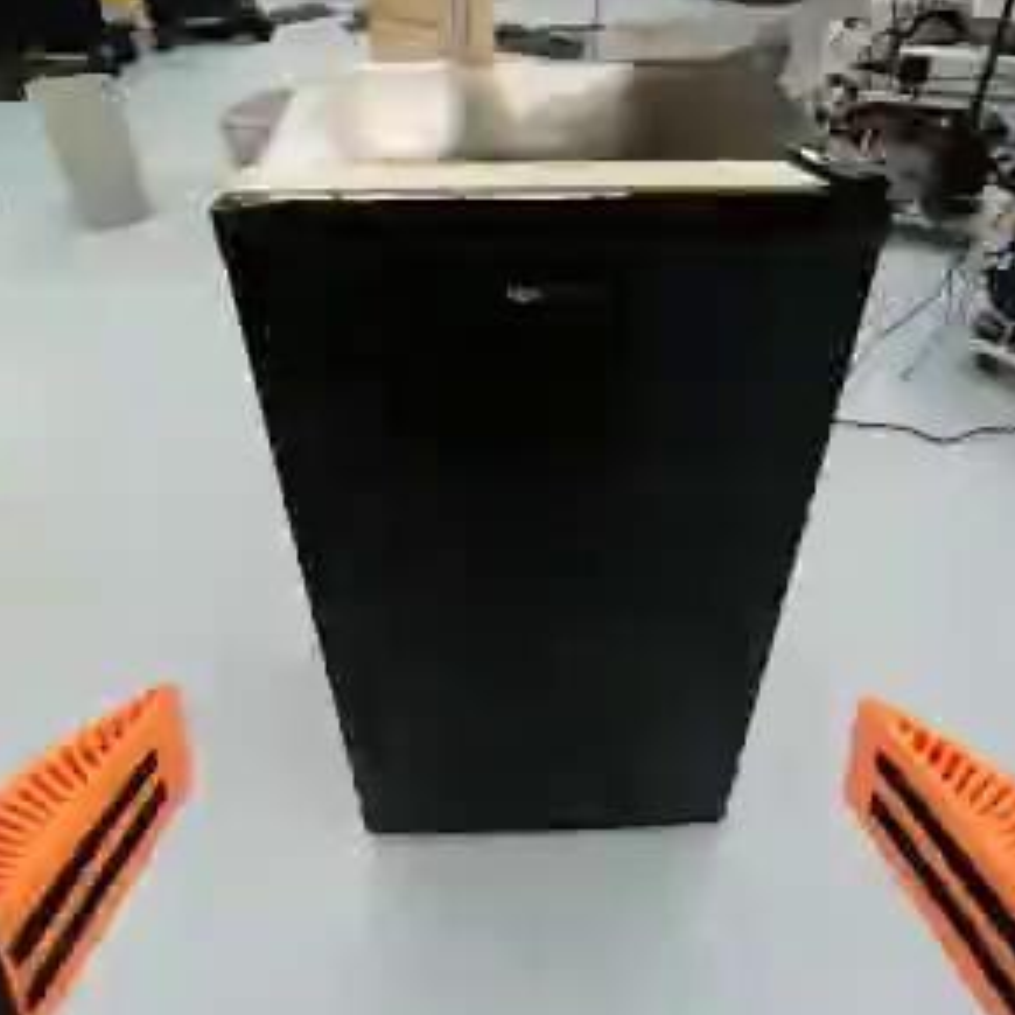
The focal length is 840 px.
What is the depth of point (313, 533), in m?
0.744
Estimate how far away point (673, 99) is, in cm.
76.9
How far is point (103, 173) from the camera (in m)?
2.523
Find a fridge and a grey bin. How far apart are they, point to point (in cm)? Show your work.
Fridge: pixel (554, 477), depth ≈ 70.5 cm
Grey bin: pixel (92, 155), depth ≈ 248.5 cm
Offset across the image ≈ 170.7 cm
Depth offset = 248.5 - 70.5 = 178.0 cm
Total distance = sqrt(offset across the image^2 + depth offset^2) = sqrt(170.7^2 + 178.0^2) = 246.6 cm
